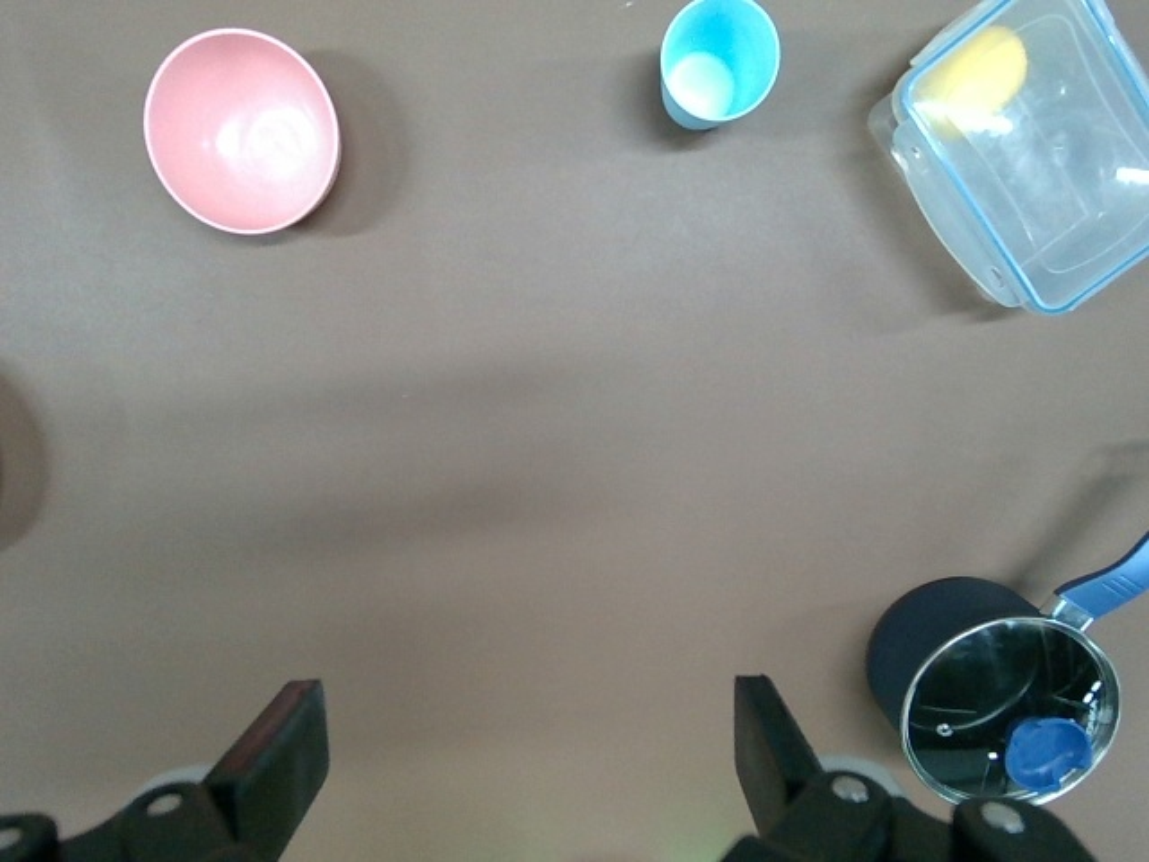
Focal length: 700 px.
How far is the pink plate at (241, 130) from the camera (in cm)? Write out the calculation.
Physical span ~ 13.6 cm
Edges: (175, 198), (308, 65)
Span in pixels = sqrt((308 - 175)**2 + (198 - 65)**2) = 188 px
Distance = focal length * physical span / span in pixels = 700 * 13.6 / 188 = 50.6 cm
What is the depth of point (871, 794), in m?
0.102
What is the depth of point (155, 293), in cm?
56.5
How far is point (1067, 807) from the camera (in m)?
0.659
